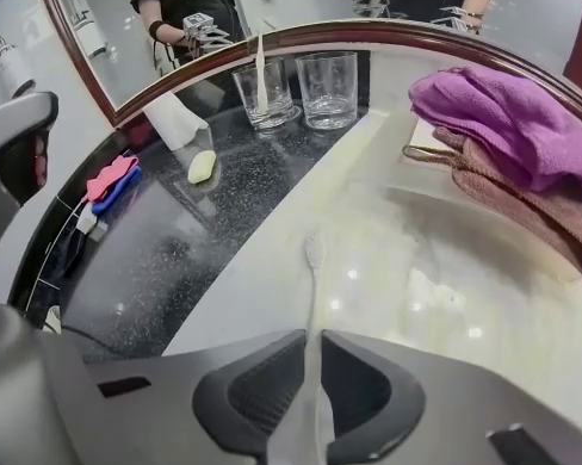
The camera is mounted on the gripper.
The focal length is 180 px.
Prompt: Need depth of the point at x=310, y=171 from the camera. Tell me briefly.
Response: Looks like 186 mm.

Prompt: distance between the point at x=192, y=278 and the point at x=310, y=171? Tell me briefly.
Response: Close to 156 mm.

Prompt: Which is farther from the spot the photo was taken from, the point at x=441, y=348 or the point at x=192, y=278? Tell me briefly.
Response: the point at x=192, y=278

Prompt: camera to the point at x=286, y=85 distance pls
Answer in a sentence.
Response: It's roughly 229 mm from the lens.

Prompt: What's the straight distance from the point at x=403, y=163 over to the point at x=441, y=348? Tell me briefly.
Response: Approximately 125 mm.

